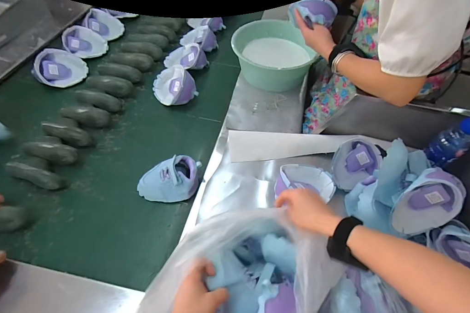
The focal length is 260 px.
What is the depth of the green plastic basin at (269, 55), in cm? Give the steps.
Edge pixels: (236, 55), (318, 56)
Physical size ~ 31.0 cm
Size in the image = sqrt((318 - 236)**2 + (56 - 55)**2) = 82 px
Distance = focal length * physical size / size in the image = 260 * 31.0 / 82 = 98.3 cm
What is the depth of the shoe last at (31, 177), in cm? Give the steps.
Edge pixels: (5, 166), (65, 186)
Physical size ~ 16.8 cm
Size in the image = sqrt((65 - 5)**2 + (186 - 166)**2) = 63 px
Distance = focal length * physical size / size in the image = 260 * 16.8 / 63 = 69.3 cm
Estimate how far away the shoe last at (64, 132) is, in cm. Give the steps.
Edge pixels: (42, 122), (92, 144)
Physical size ~ 16.6 cm
Size in the image = sqrt((92 - 42)**2 + (144 - 122)**2) = 55 px
Distance = focal length * physical size / size in the image = 260 * 16.6 / 55 = 78.5 cm
